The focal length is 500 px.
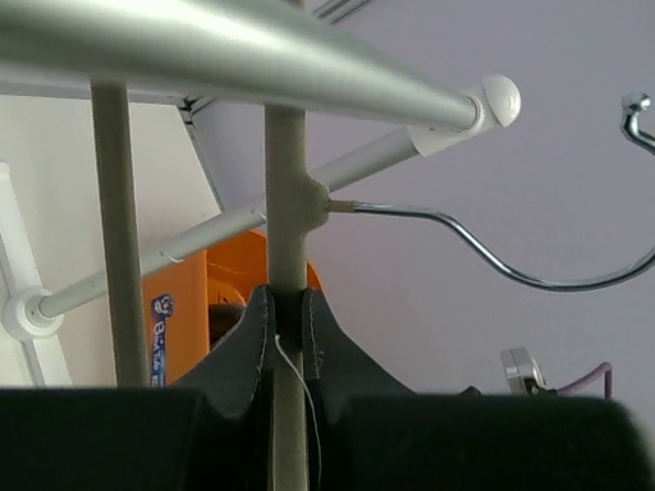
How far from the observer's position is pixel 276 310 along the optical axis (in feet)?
0.44

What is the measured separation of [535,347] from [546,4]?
53.3cm

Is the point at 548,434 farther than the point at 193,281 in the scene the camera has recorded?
No

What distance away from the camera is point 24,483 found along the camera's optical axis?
3.0cm

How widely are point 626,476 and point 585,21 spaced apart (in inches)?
33.14

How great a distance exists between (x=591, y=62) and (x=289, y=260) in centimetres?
75.4

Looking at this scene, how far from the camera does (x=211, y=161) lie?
1.00 m

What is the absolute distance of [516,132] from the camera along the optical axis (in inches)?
30.85

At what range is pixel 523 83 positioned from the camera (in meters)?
0.77

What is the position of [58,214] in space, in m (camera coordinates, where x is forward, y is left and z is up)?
(0.624, 0.350, 0.041)

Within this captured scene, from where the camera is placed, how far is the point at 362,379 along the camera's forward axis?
79 millimetres

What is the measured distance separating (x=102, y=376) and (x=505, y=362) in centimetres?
46.5

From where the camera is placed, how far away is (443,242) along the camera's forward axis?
865 mm

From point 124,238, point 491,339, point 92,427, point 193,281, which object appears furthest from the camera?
point 491,339

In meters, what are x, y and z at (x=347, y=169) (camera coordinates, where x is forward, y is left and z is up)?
(0.341, -0.013, 0.052)

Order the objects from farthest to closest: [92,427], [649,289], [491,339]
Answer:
1. [491,339]
2. [649,289]
3. [92,427]

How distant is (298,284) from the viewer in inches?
5.57

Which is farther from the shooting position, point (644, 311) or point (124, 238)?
point (644, 311)

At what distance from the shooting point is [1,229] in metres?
0.54

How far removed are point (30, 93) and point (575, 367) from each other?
913mm

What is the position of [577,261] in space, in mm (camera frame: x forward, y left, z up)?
(787, -384, -24)
